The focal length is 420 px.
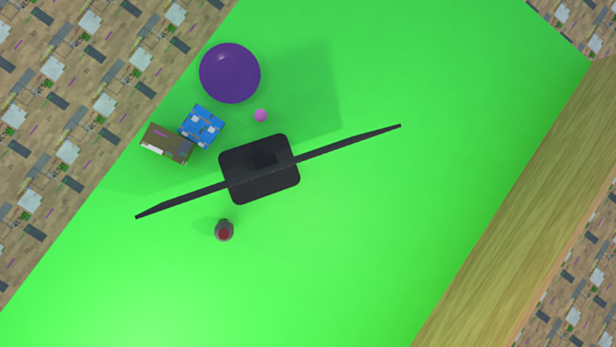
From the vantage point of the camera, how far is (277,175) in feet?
4.203

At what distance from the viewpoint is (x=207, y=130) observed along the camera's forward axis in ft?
3.979

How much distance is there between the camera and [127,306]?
3.987 feet

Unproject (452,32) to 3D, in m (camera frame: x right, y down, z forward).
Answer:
(0.479, -0.468, 1.393)

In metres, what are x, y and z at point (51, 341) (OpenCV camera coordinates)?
(-0.718, 0.471, 1.179)

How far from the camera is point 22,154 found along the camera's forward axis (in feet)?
6.446

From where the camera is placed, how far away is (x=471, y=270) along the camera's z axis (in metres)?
1.348

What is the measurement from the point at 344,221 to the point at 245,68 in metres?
0.562

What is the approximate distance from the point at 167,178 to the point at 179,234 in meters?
0.168

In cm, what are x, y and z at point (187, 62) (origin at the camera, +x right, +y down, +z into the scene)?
(-60.1, -55.0, 209.7)

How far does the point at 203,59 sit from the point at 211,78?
2.29 inches

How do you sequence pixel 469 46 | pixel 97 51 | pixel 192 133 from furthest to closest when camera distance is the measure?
pixel 97 51
pixel 469 46
pixel 192 133

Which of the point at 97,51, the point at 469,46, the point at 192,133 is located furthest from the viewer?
the point at 97,51

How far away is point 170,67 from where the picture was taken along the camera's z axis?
208.2cm

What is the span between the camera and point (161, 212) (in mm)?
1230

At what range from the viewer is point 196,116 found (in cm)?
120.7

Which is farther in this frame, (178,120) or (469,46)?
(469,46)

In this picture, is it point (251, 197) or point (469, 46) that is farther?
point (469, 46)

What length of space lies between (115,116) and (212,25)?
66.0 cm

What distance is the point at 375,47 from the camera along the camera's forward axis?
1344 millimetres

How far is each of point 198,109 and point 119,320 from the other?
64.8 centimetres

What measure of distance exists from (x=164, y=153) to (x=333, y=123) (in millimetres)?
511
